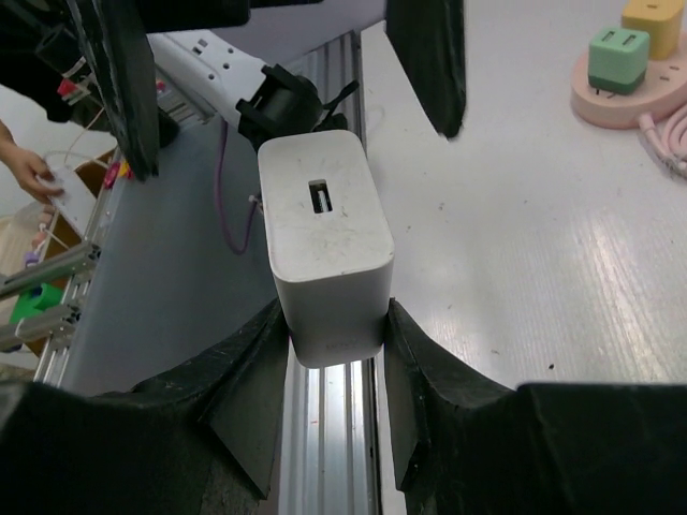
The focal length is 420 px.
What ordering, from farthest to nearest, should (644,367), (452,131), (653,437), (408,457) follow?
(644,367) > (452,131) > (408,457) > (653,437)

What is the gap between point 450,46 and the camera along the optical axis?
0.114 m

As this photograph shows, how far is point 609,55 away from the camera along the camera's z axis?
13.87 inches

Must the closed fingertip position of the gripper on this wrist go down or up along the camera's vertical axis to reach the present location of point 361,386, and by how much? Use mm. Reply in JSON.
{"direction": "down", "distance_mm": 105}

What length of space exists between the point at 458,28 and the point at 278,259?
79mm

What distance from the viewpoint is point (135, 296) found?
2.094 ft

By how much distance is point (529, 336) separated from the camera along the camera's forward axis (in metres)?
0.346

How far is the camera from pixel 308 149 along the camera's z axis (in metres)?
0.127

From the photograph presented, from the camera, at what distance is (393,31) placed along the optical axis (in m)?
0.153

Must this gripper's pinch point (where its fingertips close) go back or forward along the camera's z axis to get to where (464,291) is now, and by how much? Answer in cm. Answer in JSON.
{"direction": "forward", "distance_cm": 24.3}

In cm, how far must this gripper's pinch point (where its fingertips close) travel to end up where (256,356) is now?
5.8

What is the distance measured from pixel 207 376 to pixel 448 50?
0.102 metres

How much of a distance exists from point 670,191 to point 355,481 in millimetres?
358

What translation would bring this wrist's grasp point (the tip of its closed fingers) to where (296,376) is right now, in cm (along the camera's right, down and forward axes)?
(-5.1, 10.6, 28.3)

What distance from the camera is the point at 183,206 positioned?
2.265 feet

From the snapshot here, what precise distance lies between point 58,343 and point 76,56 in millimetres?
461

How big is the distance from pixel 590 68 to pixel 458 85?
34.1 cm

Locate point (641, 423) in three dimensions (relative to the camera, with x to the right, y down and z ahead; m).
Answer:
(0.022, 0.013, 0.032)

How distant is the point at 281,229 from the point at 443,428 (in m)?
0.071

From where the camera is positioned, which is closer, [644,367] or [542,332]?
[644,367]

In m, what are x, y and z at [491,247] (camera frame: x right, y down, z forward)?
(0.132, -0.007, 0.400)

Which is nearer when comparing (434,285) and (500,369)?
(500,369)

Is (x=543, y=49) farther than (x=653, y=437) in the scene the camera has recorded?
Yes

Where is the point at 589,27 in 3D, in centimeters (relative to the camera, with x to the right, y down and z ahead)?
(26.5, -25.4, 46.5)

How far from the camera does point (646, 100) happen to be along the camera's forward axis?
0.361m

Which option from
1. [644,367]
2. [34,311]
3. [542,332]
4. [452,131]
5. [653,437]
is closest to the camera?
[653,437]

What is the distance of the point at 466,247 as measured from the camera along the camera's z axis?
41.3cm
